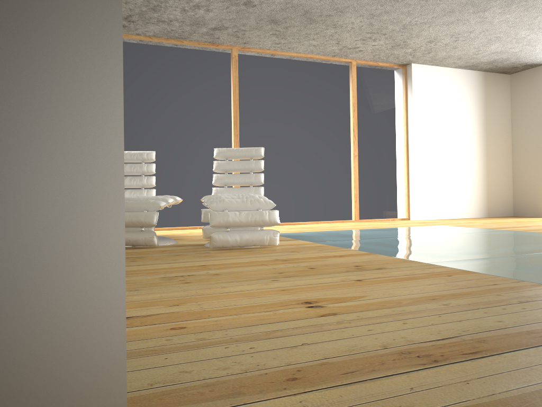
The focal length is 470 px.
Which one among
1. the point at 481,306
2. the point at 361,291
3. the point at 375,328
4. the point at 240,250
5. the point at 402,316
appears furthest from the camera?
the point at 240,250

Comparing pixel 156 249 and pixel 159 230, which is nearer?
pixel 156 249

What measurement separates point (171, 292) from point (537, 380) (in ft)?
4.76

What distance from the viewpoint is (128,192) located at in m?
5.26

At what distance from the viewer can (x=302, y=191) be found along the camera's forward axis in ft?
22.1

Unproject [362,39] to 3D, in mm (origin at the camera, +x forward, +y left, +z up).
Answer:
(6158, -1198, 1965)

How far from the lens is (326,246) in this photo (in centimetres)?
378

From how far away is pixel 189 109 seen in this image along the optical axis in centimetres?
612

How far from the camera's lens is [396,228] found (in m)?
5.62

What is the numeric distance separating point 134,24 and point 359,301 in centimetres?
477

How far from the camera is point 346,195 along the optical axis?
23.0 feet

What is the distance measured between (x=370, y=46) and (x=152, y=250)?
14.3 ft

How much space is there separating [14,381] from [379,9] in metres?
5.38

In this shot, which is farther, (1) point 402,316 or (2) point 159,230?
(2) point 159,230

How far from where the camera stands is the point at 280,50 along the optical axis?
21.5 ft

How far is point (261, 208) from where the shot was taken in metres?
3.84

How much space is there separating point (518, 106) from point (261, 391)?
8.37 meters

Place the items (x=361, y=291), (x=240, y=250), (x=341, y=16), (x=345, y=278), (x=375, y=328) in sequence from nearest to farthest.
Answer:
(x=375, y=328)
(x=361, y=291)
(x=345, y=278)
(x=240, y=250)
(x=341, y=16)

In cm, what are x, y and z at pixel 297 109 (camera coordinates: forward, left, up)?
(671, -37, 114)

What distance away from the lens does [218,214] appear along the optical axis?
12.0ft

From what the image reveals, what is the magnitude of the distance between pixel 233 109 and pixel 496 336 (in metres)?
5.32

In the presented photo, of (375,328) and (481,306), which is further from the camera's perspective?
(481,306)

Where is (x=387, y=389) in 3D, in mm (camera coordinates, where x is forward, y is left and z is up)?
(998, -247, -424)
